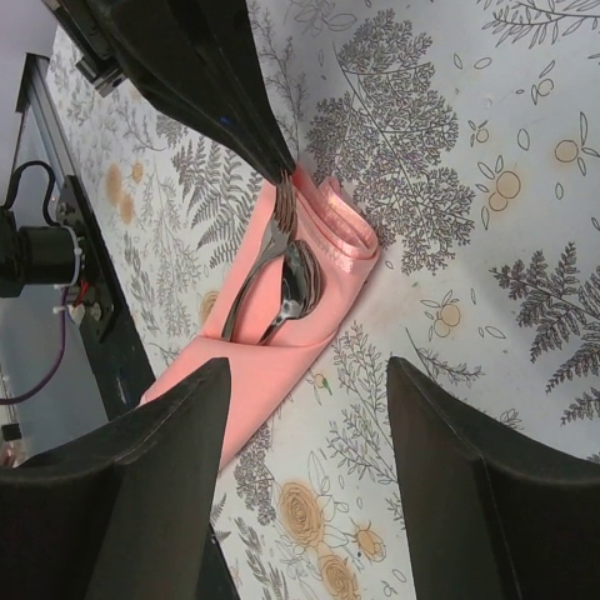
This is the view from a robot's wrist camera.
Between the silver spoon at (301, 280) and the narrow salmon-pink cloth case at (265, 371), the end effector is closest to the silver spoon.
